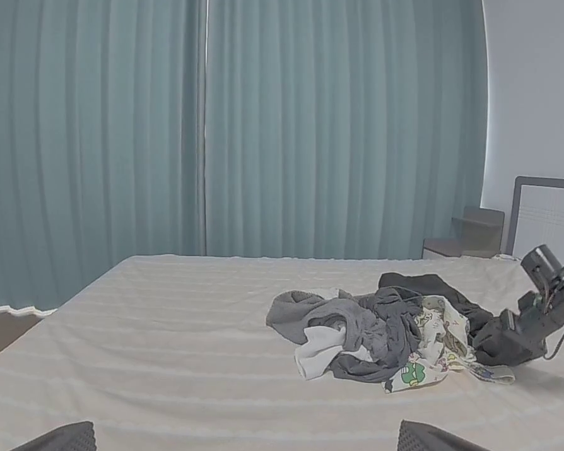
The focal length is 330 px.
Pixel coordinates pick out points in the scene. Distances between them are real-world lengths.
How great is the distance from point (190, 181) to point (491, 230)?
1.685m

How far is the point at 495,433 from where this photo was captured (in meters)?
0.392

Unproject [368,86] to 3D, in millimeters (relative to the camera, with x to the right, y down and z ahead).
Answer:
(473, -756, 1719)

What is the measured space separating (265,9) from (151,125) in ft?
2.815

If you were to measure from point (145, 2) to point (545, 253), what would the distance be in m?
1.952

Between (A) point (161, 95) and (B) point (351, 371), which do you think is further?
(A) point (161, 95)

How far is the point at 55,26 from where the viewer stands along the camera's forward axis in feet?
4.630

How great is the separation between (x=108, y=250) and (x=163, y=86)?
92.9 cm

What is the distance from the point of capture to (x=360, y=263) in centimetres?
143.1

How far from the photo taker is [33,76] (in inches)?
56.38

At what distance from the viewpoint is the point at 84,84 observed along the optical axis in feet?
4.903

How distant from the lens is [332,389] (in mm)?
518

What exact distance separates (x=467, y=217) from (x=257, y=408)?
1929mm

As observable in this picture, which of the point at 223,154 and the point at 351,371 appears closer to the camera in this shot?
the point at 351,371

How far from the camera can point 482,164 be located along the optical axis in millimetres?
1896

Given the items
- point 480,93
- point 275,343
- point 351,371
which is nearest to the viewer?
point 351,371

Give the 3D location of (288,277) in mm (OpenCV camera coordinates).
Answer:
(25, 187, 1178)

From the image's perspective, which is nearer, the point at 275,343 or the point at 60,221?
the point at 275,343

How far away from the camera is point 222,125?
162.6 centimetres

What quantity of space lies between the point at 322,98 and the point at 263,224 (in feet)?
2.418

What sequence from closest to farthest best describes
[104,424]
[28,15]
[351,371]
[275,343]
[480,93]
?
1. [104,424]
2. [351,371]
3. [275,343]
4. [28,15]
5. [480,93]

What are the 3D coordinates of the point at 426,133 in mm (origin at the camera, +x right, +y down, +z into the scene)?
(836, -541, 1821)

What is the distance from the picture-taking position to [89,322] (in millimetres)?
713
